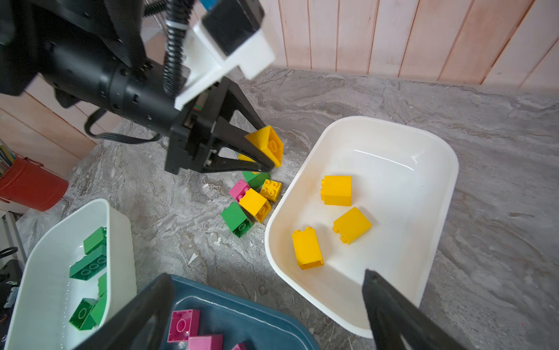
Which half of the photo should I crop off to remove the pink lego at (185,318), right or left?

Left

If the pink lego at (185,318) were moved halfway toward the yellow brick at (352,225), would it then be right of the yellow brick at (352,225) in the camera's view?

No

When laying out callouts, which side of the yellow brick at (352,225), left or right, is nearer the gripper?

Left

